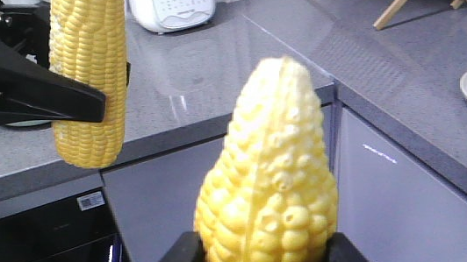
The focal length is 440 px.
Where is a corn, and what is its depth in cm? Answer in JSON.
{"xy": [266, 212], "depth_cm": 10.2}
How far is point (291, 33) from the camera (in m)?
1.10
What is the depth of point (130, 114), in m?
0.83
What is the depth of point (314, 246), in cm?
10.6
